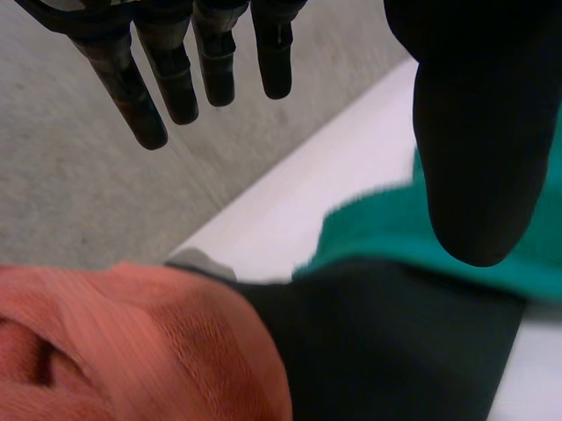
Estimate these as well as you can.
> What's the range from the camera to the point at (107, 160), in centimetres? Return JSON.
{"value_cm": 53.2}
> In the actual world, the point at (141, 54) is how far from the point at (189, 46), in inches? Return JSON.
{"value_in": 3.3}
